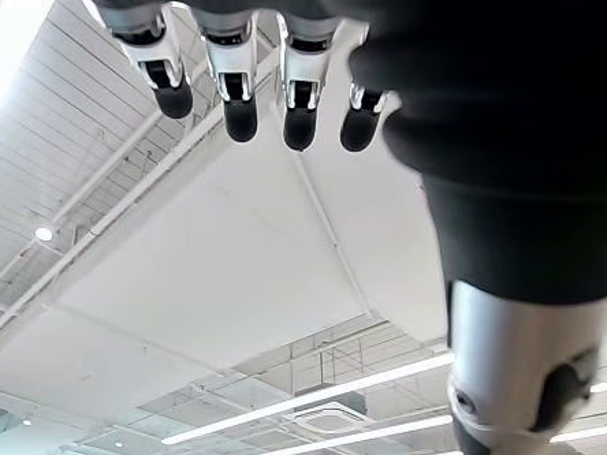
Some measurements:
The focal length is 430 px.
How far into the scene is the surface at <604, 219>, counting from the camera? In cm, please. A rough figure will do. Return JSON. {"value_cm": 7}
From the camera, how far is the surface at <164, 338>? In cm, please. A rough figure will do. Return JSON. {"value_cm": 208}
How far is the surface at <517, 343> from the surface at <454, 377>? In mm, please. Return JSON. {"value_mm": 19}
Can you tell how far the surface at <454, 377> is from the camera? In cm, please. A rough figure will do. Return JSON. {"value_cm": 10}
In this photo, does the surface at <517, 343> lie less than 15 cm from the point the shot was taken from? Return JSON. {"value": true}
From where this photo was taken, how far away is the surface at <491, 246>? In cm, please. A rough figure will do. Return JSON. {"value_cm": 7}
